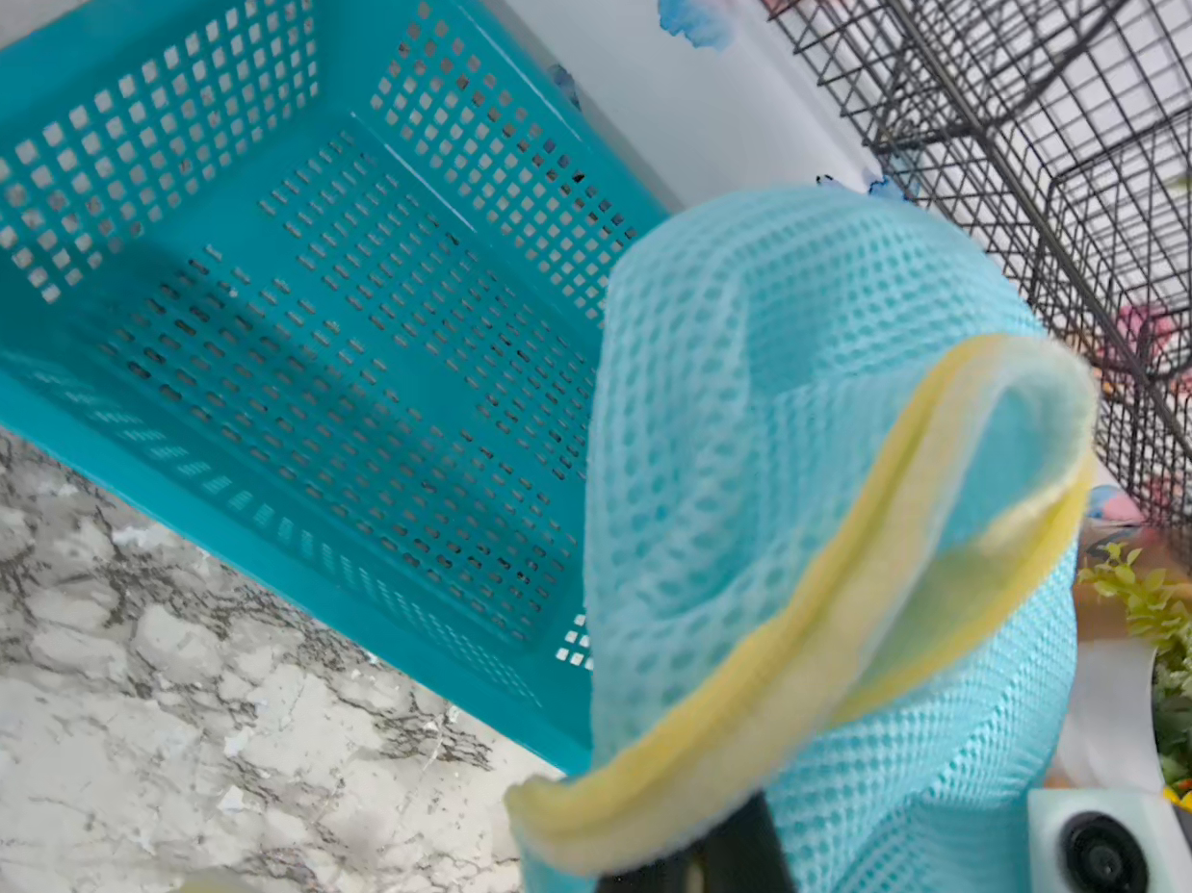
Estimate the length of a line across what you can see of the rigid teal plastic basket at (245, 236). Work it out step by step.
Physical size ~ 26.4 cm
Opposite edges: (166, 523), (483, 9)
Apparent size = sqrt((483 - 166)**2 + (523 - 9)**2) = 604 px
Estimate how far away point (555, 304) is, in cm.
44.2
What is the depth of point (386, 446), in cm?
36.5
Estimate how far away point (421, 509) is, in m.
0.370
